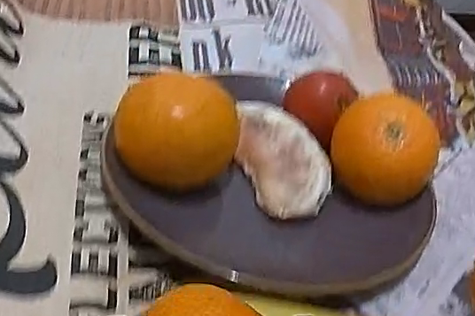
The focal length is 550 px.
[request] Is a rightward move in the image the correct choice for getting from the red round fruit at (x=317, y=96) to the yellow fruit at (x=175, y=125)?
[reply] no
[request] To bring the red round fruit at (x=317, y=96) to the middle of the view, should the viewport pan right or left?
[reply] right
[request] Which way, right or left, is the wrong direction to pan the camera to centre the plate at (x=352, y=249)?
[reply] left
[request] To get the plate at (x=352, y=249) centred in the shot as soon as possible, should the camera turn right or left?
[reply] right
